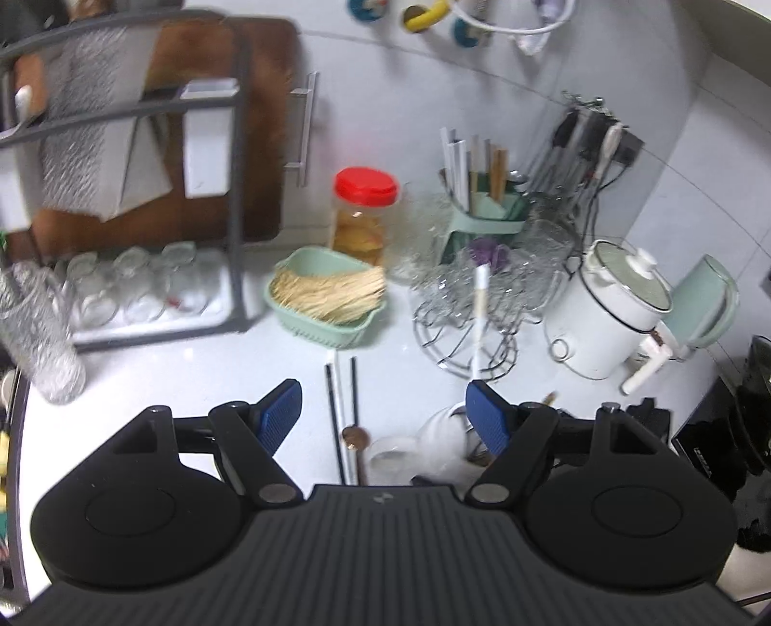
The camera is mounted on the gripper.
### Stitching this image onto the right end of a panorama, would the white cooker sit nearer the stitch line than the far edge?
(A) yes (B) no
(B)

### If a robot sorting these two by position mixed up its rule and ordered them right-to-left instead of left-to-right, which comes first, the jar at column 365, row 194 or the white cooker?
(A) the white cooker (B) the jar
(A)

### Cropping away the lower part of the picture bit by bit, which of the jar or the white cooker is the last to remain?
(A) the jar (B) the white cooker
(A)

